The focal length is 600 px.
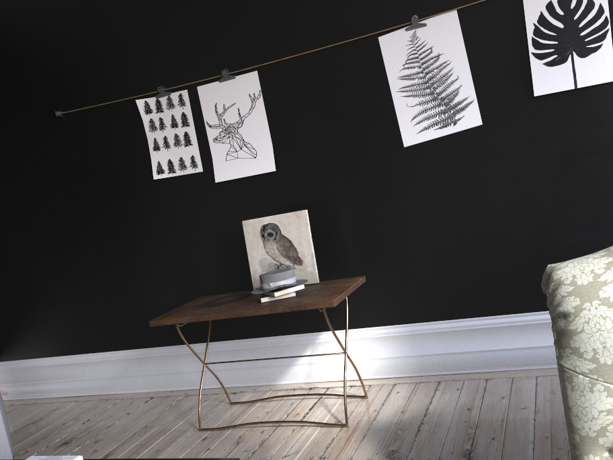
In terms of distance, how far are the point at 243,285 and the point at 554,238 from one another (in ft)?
6.60

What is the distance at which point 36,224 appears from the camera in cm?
470

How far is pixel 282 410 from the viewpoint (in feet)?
11.8

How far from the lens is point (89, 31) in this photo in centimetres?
424

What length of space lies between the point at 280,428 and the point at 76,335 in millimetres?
2184

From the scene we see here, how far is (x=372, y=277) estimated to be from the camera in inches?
147

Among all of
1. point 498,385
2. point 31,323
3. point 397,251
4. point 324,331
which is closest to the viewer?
point 498,385

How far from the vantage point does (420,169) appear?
3.52 metres

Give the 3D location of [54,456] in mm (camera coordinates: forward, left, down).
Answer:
(1935, 813, 731)

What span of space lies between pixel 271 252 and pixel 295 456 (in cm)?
121

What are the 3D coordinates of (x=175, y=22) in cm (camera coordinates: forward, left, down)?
(397, 87, -137)

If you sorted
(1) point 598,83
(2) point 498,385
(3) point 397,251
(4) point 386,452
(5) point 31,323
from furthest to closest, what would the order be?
(5) point 31,323 > (3) point 397,251 > (2) point 498,385 > (1) point 598,83 > (4) point 386,452

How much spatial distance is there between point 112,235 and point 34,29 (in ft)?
5.25

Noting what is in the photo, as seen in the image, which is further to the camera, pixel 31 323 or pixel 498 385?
pixel 31 323

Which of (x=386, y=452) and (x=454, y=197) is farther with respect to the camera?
(x=454, y=197)

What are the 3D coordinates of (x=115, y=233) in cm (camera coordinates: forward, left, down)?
(443, 140, 3)

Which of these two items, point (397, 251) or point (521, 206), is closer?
point (521, 206)

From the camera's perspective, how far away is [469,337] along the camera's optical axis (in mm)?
3544

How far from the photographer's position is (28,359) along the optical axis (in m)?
4.96

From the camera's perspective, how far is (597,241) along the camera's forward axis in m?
3.22

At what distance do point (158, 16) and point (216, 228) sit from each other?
147 cm

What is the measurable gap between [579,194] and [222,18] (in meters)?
2.42

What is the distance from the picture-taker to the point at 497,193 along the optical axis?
133 inches
